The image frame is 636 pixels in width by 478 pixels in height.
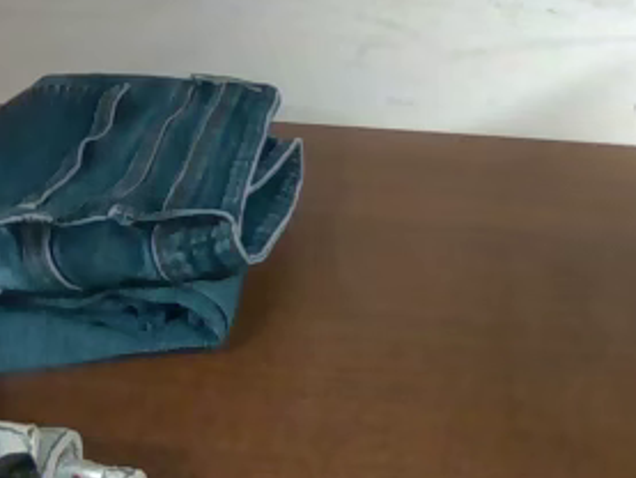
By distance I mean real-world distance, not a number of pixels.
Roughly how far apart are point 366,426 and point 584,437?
99 mm

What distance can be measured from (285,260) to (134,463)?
16.5cm

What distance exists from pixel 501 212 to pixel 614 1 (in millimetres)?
193

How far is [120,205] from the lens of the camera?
15.17 inches

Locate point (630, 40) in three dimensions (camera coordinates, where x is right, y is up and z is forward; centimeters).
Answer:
(24.2, 15.5, 55.1)

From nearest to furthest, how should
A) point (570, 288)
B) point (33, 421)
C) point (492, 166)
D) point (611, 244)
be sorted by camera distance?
point (33, 421)
point (570, 288)
point (611, 244)
point (492, 166)

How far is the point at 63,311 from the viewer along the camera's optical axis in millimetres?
382

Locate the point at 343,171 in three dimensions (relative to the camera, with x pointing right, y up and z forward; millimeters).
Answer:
(20, 51, 559)

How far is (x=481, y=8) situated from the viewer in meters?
0.561

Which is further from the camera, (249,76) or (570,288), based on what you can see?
(249,76)

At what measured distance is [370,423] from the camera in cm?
33.9

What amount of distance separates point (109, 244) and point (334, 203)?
19.0 centimetres

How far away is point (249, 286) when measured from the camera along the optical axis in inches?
17.15

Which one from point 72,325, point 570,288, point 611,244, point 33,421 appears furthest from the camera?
point 611,244

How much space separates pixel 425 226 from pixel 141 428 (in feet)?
0.739

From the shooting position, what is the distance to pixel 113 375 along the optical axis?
0.375 m

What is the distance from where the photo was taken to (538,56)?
0.571 m

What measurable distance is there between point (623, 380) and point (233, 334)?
20.0 cm

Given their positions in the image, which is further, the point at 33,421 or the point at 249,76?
the point at 249,76

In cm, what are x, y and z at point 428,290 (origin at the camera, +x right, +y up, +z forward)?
(6.4, -3.0, 42.5)

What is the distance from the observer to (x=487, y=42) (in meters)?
0.574

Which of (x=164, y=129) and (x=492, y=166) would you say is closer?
(x=164, y=129)

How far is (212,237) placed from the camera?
14.47 inches
